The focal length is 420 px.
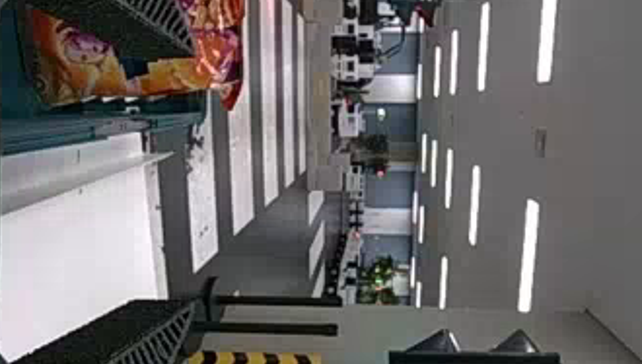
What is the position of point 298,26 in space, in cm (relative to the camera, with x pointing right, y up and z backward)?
(-29.6, 212.6, -576.8)

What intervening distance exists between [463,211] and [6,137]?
24.493ft

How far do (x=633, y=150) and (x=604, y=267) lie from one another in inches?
33.33

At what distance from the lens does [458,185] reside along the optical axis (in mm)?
7728

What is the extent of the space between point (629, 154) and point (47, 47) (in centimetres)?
307.1

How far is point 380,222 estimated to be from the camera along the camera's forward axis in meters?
12.383

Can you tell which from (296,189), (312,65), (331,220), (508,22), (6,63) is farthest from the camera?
(331,220)

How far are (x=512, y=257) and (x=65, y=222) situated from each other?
192.90 inches

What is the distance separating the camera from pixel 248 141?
366.2cm

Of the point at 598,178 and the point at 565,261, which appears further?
the point at 565,261

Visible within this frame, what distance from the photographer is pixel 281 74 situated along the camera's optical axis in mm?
4871

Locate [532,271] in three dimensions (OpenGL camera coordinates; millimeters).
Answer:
(2114, -898, -4072)

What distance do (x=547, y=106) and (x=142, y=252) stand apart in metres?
4.016

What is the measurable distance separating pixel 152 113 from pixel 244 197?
3160 mm

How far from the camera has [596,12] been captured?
2.945 meters

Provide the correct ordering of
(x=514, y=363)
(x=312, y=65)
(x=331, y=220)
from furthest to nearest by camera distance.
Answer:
(x=331, y=220) → (x=312, y=65) → (x=514, y=363)

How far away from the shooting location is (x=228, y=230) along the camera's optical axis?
10.647ft

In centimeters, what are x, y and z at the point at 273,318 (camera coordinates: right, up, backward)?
(-35.0, -101.9, -319.5)

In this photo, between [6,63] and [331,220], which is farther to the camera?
[331,220]

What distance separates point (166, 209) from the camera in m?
2.299

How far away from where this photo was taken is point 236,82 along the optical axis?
1.456 ft

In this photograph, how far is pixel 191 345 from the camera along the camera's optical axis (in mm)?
2567
